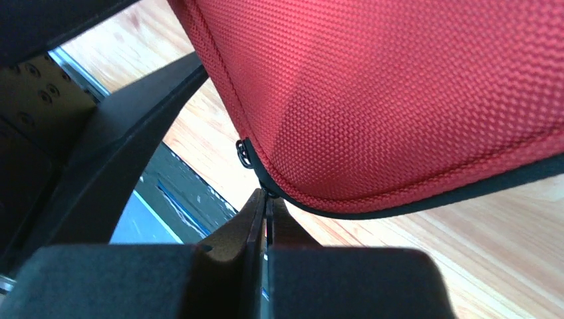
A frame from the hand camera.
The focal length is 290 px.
the point at (x=425, y=202) depth from viewpoint: 80 millimeters
viewer distance to the point at (x=234, y=16): 101 millimeters
the point at (x=476, y=143) depth from viewpoint: 68 millimeters
closest to lens, the point at (x=245, y=144) or the point at (x=473, y=276): The point at (x=245, y=144)
sensor-to-point at (x=267, y=220) distance: 106 millimeters
